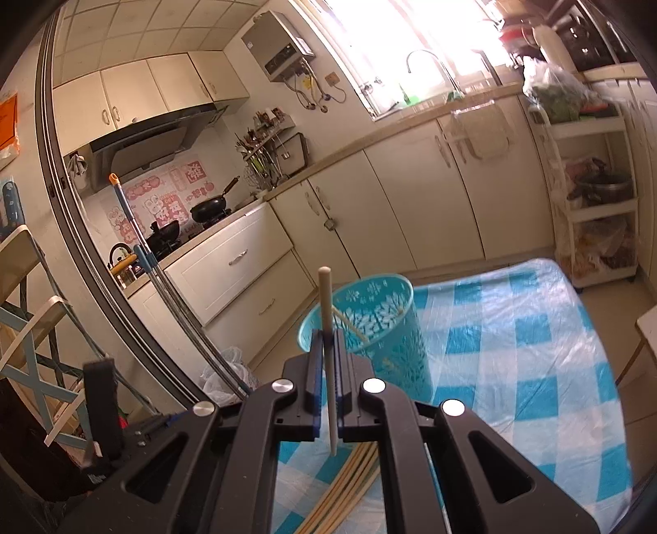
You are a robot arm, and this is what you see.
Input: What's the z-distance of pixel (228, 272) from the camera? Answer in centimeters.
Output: 123.2
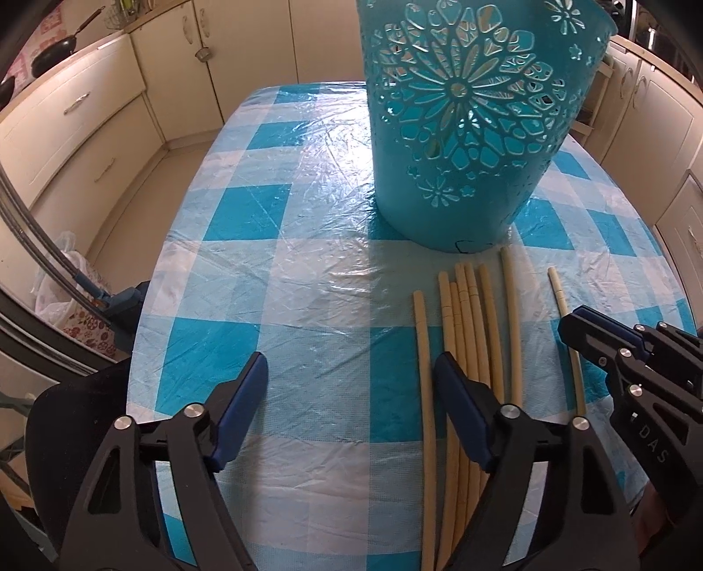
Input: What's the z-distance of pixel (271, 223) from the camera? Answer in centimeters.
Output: 17.0
